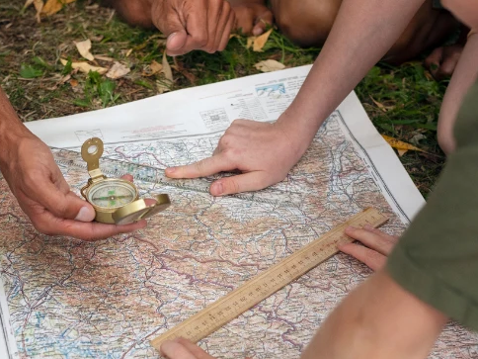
camera to the paper map at column 165, row 277 distance pls
Give it in cm.
In camera coordinates, the paper map at column 165, row 277 has a depth of 105.2cm.
